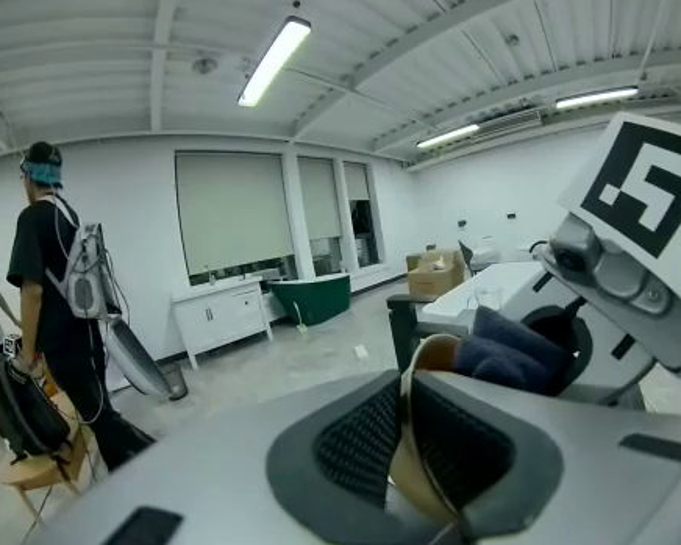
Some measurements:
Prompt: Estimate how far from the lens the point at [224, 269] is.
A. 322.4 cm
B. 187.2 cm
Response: A

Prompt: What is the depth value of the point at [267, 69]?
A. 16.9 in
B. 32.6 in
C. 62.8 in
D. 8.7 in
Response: C

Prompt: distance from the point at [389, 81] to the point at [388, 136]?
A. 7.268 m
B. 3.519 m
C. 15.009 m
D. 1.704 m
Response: D

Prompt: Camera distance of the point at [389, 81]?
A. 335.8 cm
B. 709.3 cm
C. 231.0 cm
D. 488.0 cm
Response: C

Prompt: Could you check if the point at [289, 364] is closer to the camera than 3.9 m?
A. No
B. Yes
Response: B

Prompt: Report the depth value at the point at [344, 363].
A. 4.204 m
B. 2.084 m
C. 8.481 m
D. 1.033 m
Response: B

